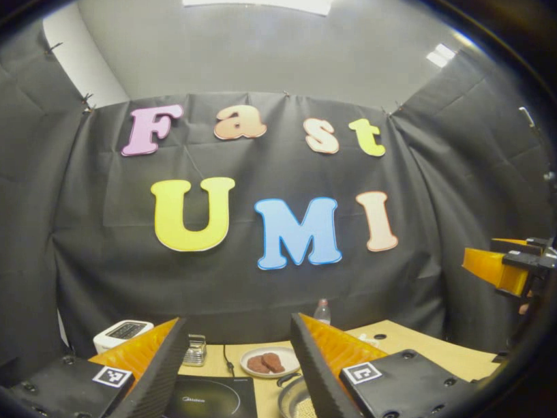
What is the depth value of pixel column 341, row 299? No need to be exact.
It's roughly 34 in from the lens.
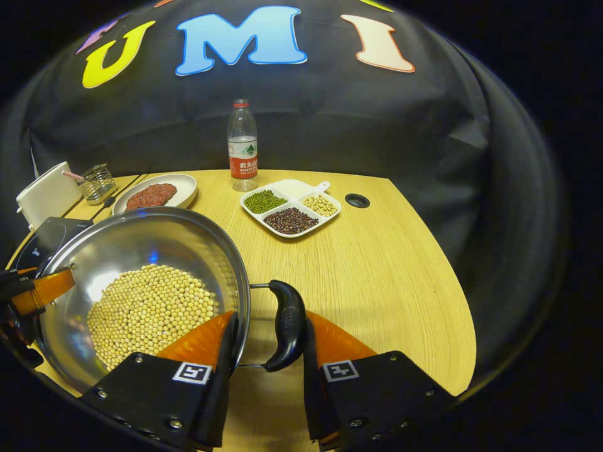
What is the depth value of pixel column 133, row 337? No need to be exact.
It's roughly 5 in from the lens.
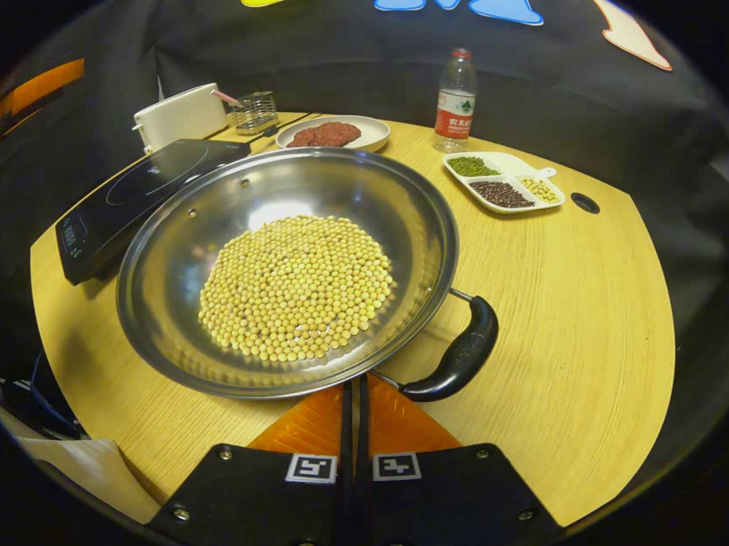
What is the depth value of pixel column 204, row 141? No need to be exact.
It's roughly 16 in from the lens.
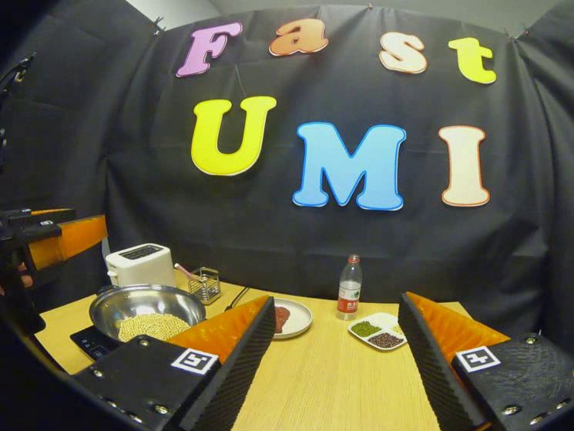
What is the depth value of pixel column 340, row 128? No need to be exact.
It's roughly 29 in from the lens.
